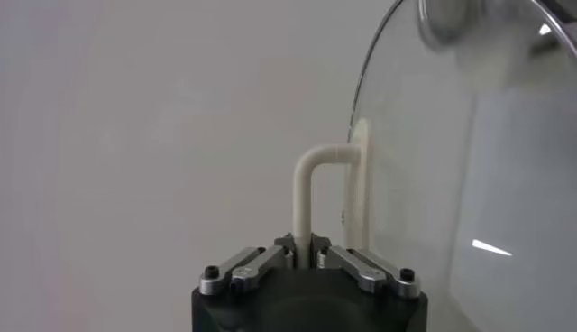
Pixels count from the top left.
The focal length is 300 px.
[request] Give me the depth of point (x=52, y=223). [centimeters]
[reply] Looks like 71 centimeters.
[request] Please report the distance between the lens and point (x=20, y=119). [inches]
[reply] About 27 inches.
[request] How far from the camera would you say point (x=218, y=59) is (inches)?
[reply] Estimated at 25 inches.
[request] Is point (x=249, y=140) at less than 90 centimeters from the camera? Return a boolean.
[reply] True
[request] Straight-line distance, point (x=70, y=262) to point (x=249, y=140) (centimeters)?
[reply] Around 55 centimeters, point to point.
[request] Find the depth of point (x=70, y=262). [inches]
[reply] Around 29 inches.
